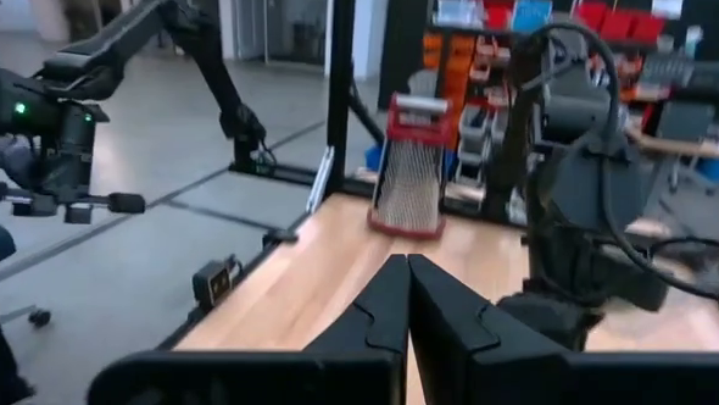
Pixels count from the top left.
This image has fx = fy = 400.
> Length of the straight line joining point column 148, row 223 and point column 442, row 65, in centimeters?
Approximately 218.8 cm.
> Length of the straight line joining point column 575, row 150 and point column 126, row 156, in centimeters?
Approximately 359.1 cm.
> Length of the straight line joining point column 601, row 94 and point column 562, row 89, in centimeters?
Approximately 3.7 cm.
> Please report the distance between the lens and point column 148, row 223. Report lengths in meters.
Approximately 2.362 m.
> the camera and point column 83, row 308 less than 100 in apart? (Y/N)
Y.
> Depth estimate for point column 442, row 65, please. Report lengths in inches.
Approximately 108.9 in.
